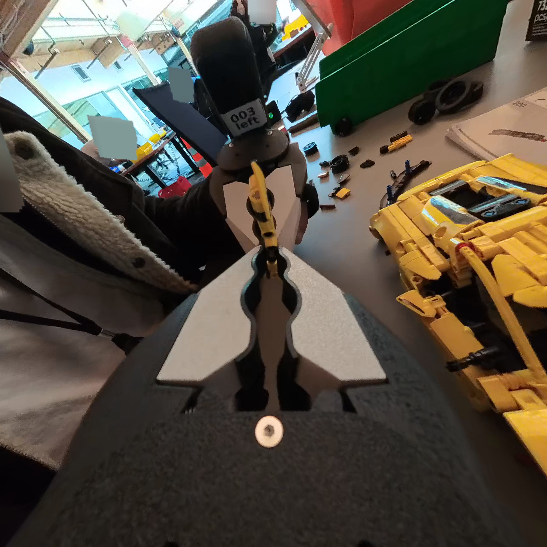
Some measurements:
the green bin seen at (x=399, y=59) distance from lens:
14.9 in
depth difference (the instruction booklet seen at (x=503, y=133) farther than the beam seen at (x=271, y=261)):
4.4 in
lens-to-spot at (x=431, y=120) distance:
13.8 in
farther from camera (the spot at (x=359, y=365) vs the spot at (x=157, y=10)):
the spot at (x=157, y=10)
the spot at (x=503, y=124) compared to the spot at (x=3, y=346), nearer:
the spot at (x=3, y=346)
